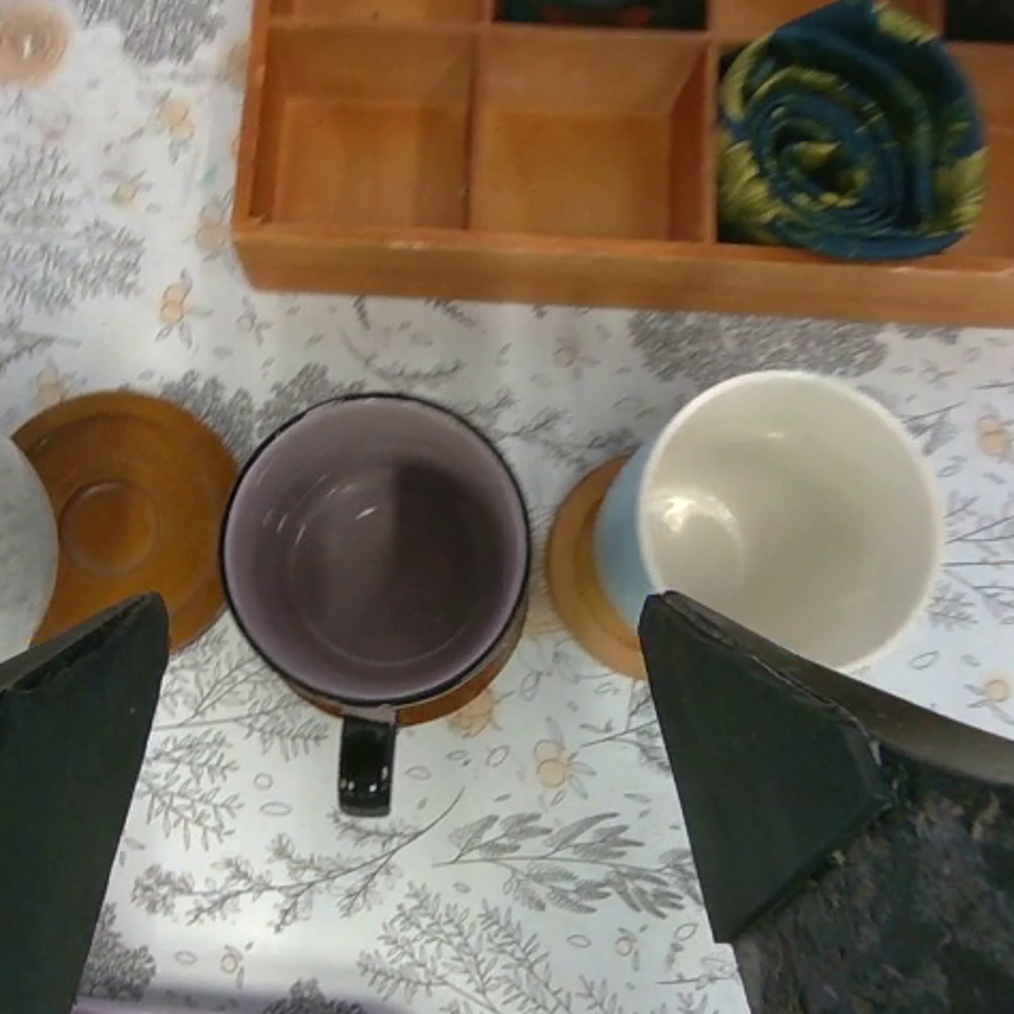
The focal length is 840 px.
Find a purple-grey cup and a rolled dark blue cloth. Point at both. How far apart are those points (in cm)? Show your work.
Purple-grey cup: at (375, 548), depth ≈ 31.9 cm
Rolled dark blue cloth: at (848, 127), depth ≈ 30.6 cm
Difference in the image plane ≈ 23.5 cm
Depth difference = 31.9 - 30.6 = 1.3 cm
Straight-line distance = √(difference in the image plane² + depth difference²) = √(23.5² + 1.3²) = 23.5 cm
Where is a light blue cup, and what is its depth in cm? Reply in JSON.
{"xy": [786, 520], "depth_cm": 28.8}
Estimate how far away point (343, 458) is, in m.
0.289
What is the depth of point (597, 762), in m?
0.317
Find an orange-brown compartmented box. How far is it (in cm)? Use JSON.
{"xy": [657, 161], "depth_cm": 34.8}
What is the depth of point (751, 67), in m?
0.293
